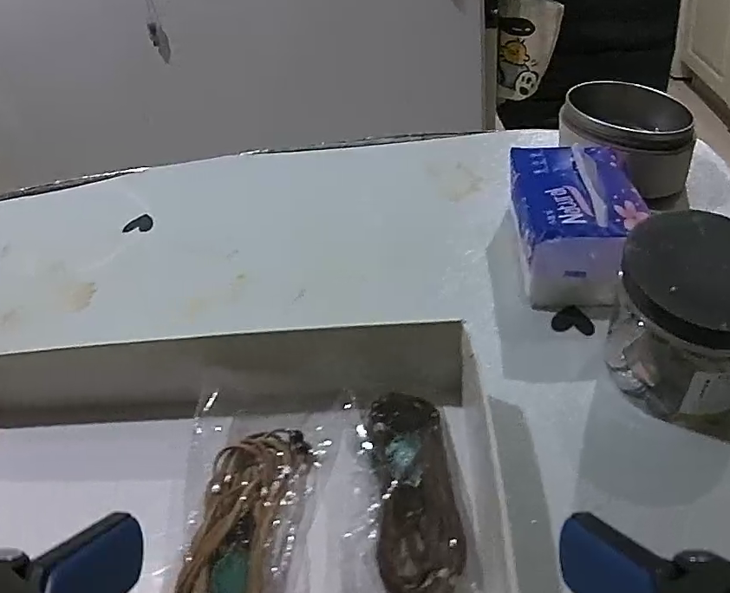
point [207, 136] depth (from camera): 123.7 centimetres
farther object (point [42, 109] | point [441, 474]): point [42, 109]
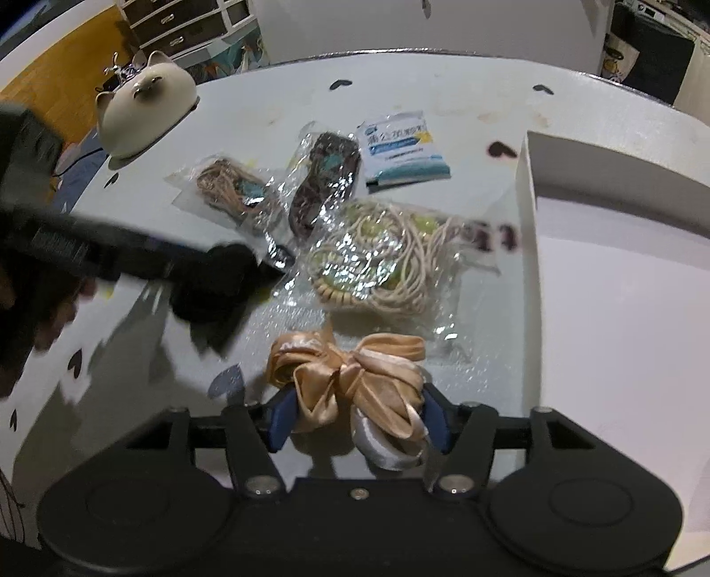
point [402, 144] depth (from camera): 26.5 centimetres
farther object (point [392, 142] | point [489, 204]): point [392, 142]
